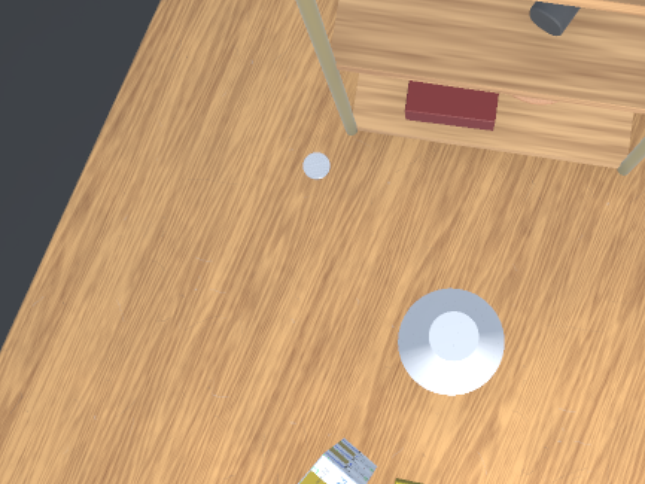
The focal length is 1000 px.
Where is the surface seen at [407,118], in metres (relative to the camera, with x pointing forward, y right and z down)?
(0.900, 0.077, -0.112)

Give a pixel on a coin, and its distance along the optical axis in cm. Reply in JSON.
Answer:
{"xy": [316, 166], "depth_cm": 92.3}

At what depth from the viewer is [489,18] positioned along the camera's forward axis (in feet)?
2.351

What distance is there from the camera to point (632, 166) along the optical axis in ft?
2.787

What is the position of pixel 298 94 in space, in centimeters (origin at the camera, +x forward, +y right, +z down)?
(93.5, -2.1, -13.7)

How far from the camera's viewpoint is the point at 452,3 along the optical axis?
2.366 feet

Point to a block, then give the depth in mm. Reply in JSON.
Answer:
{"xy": [450, 106], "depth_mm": 870}

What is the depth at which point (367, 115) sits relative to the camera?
2.990ft

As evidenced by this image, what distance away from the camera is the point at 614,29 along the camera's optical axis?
70.5 cm

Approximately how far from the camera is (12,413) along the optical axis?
92.8 centimetres

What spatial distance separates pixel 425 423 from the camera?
2.901 feet

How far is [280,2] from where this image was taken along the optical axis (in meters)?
0.949
